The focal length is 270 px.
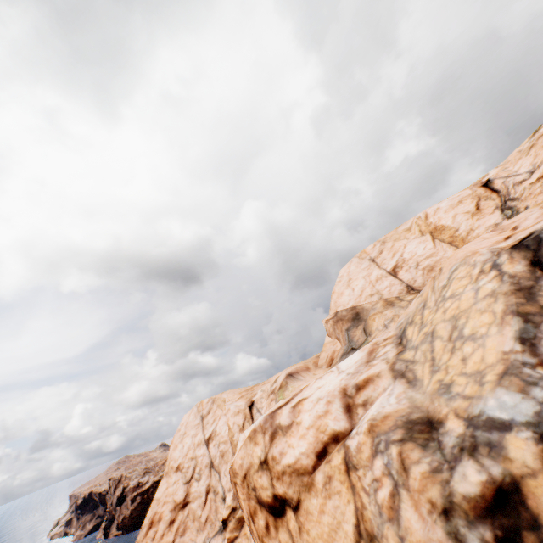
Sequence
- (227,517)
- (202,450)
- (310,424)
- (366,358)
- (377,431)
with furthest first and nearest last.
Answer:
(202,450) → (227,517) → (366,358) → (310,424) → (377,431)

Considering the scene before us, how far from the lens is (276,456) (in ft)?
45.1

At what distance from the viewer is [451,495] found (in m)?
7.71

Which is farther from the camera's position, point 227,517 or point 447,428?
point 227,517

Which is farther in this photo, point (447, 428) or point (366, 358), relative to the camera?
point (366, 358)

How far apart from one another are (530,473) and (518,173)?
27.1m

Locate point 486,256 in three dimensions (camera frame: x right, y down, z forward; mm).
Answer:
(8807, -608, 11117)

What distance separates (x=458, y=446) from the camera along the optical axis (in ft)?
27.1

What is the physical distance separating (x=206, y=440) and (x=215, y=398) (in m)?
6.64

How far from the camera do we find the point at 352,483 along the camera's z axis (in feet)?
35.0

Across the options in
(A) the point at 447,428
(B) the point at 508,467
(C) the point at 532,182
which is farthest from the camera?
(C) the point at 532,182

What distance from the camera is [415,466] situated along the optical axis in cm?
874

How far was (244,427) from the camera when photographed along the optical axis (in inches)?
1435

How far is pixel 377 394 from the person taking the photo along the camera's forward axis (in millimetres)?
12297

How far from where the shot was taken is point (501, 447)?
7.31m

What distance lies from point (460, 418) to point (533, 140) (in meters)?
27.8

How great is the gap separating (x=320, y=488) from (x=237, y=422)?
29.2 meters

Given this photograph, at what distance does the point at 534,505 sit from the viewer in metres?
6.38

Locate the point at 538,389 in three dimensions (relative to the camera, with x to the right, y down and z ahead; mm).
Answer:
(7156, 3174, 7281)

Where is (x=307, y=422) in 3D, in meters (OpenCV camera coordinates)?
(1.79, 7.53, 13.50)

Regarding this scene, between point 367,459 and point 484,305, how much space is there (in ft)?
23.7

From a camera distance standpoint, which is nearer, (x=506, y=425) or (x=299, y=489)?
(x=506, y=425)

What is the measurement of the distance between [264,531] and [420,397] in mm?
11024
